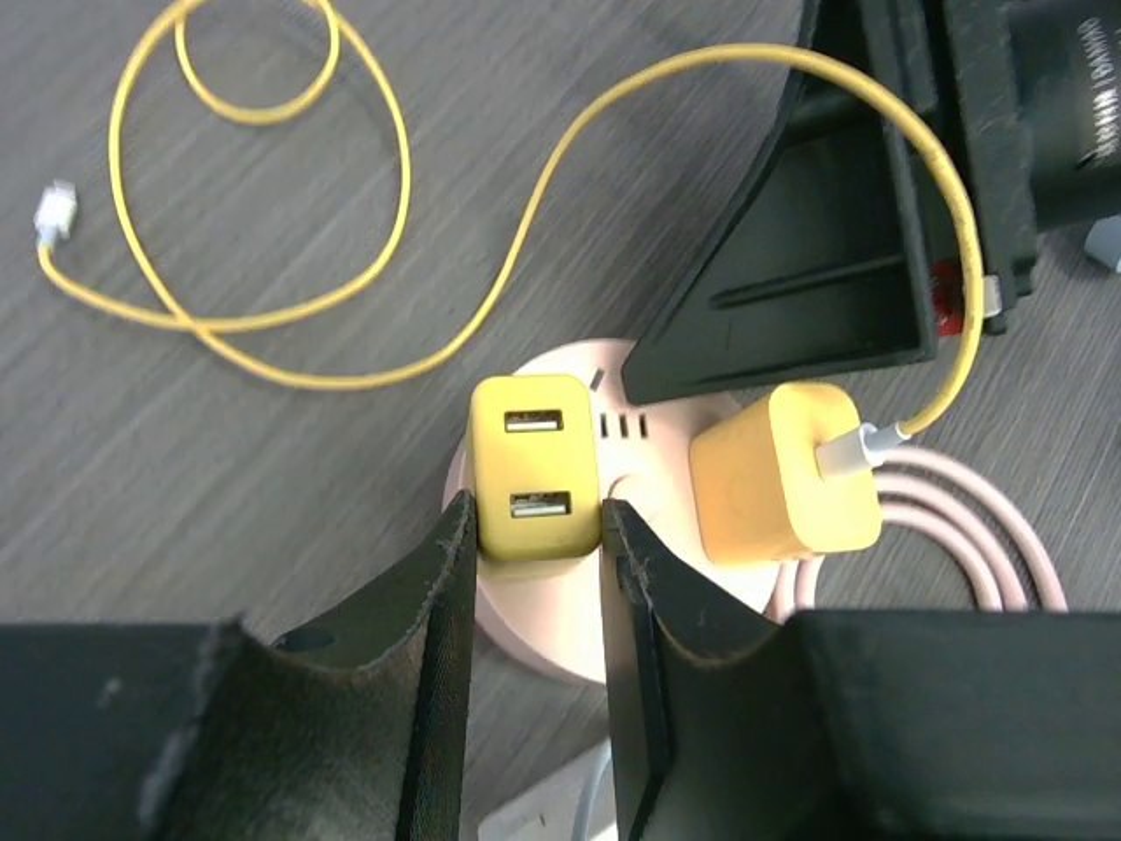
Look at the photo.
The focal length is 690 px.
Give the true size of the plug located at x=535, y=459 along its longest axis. 1.5 inches
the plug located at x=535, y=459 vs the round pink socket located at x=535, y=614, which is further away the round pink socket
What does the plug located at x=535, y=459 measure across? 1.0 inches
